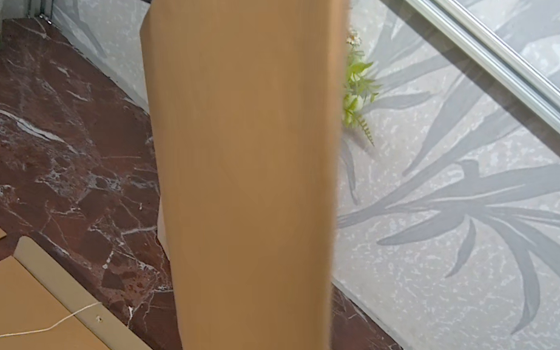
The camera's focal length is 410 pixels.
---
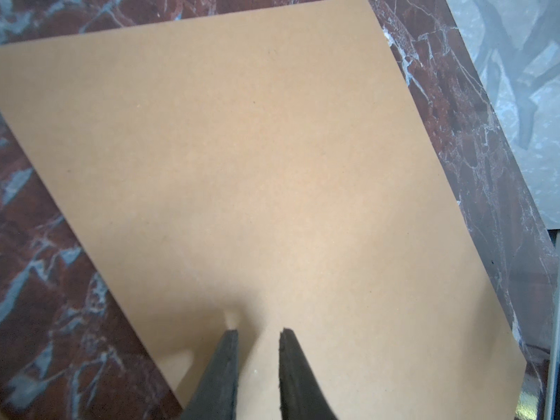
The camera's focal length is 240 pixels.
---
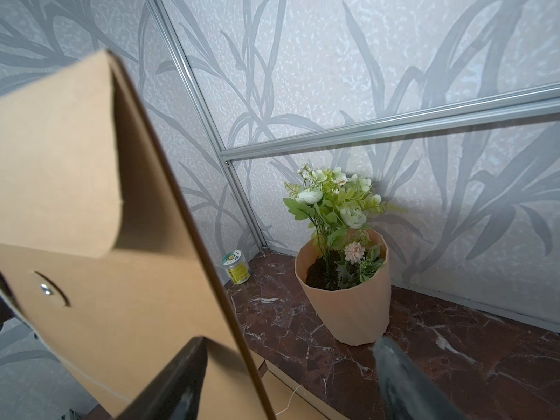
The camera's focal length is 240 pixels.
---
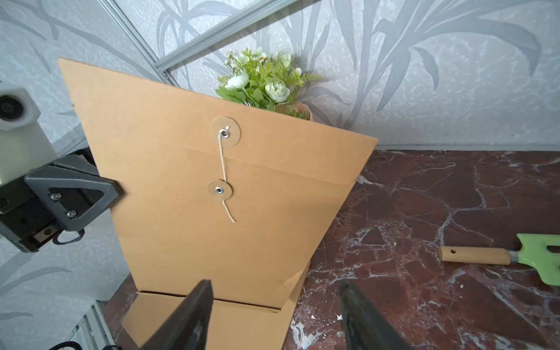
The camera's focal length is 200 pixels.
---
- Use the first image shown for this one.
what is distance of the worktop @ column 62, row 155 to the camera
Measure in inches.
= 23.5
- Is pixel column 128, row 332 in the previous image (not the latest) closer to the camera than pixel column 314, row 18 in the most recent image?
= yes
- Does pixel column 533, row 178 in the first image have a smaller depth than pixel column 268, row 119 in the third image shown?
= yes
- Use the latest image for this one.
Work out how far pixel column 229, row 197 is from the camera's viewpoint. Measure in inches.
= 7.7
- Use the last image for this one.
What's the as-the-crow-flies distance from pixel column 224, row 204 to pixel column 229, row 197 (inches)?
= 0.5
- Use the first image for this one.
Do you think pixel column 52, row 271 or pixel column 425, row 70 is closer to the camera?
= pixel column 52, row 271
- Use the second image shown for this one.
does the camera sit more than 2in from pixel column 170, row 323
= yes
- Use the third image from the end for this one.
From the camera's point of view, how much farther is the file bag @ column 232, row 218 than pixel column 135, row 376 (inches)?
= 1.1
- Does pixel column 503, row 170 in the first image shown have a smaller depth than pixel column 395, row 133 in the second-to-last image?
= no
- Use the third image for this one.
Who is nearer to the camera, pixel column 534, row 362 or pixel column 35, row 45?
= pixel column 534, row 362
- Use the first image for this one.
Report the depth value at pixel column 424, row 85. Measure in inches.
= 21.9
